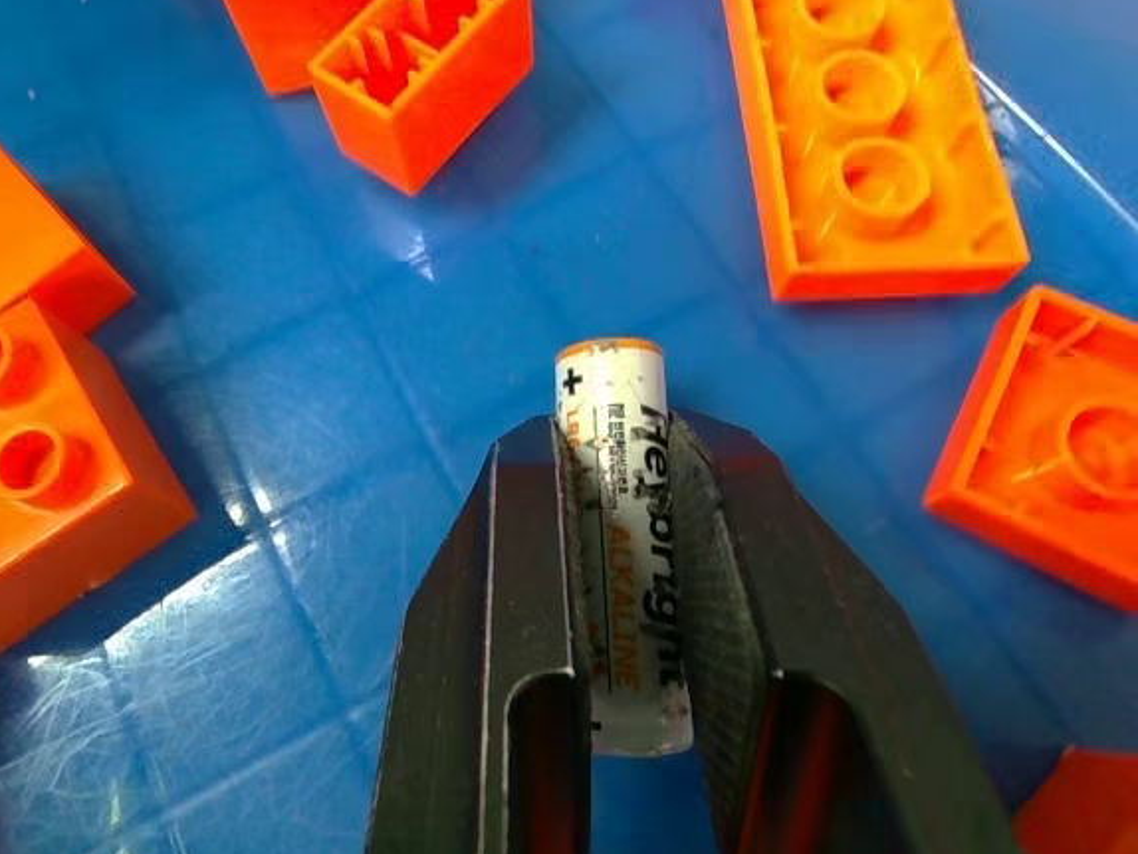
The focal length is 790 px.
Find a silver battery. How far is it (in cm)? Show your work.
Pixel: (619, 549)
Edges: (606, 338), (638, 755)
Span in pixels = √((638 - 606)² + (755 - 338)²) = 418 px
Actual span ≈ 4.8 cm
Distance = focal length × actual span / span in pixels = 790 × 4.8 / 418 = 9.1 cm
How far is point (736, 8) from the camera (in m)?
0.123
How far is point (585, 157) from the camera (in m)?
0.126
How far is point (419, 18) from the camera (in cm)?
11.5
